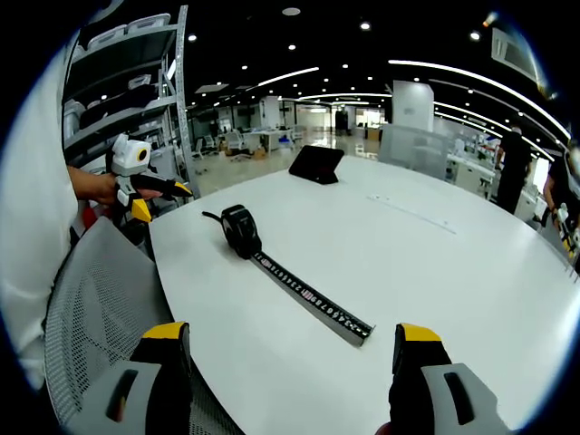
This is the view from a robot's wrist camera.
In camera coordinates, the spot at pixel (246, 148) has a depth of 4.5 m.
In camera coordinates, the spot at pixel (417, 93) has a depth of 3.0 m.
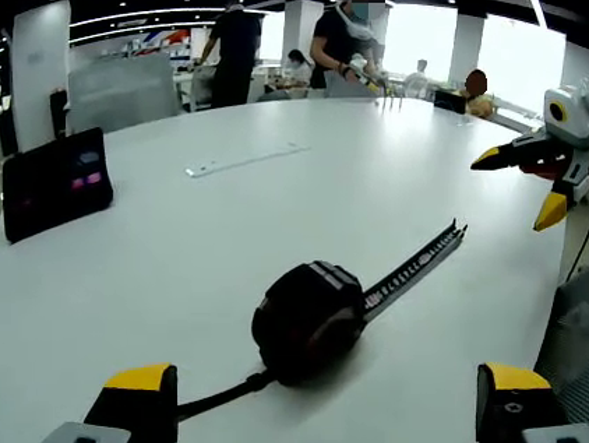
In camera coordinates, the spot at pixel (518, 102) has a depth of 3.8 m.
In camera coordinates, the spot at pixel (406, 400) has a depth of 0.2 m.
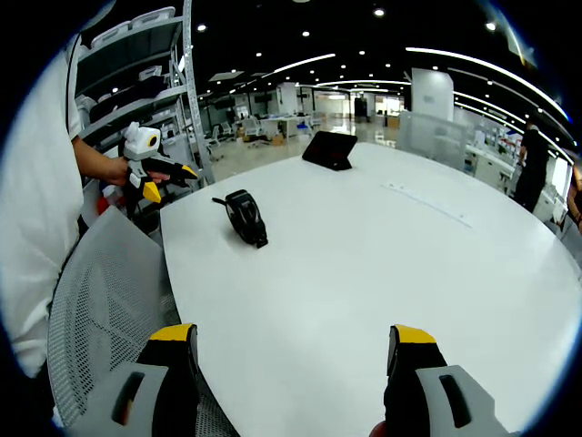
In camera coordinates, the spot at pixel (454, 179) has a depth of 0.5 m.
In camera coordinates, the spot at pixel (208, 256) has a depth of 0.3 m.
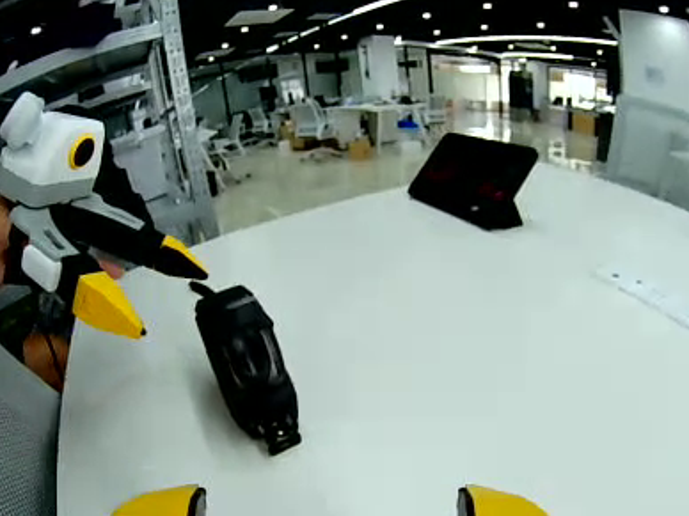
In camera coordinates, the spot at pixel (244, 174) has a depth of 4.1 m.
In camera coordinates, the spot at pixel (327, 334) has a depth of 0.3 m.
